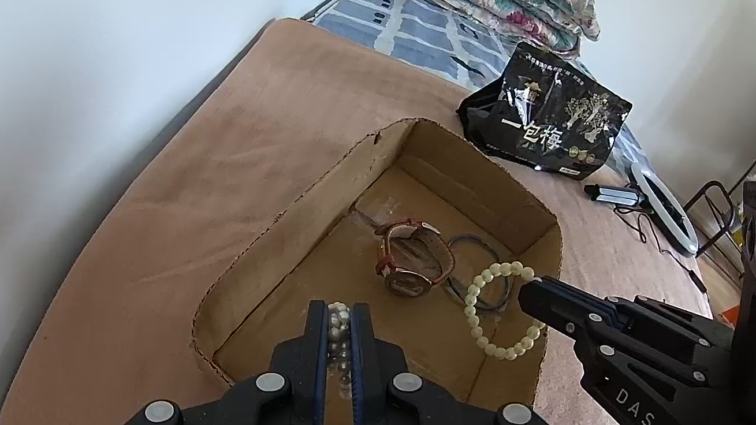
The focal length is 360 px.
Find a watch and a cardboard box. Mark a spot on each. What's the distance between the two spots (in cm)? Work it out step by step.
Watch: at (409, 284), depth ≈ 24.2 cm
Cardboard box: at (416, 169), depth ≈ 32.7 cm
Offset across the image ≈ 9.6 cm
Depth offset = 32.7 − 24.2 = 8.5 cm
Straight-line distance = √(offset across the image² + depth offset²) = √(9.6² + 8.5²) = 12.8 cm
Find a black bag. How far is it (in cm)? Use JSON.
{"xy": [544, 114], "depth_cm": 37.3}
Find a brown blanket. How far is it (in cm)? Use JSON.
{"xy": [111, 349], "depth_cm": 17.7}
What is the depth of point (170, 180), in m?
0.261
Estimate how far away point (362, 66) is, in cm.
45.3
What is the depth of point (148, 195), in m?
0.247
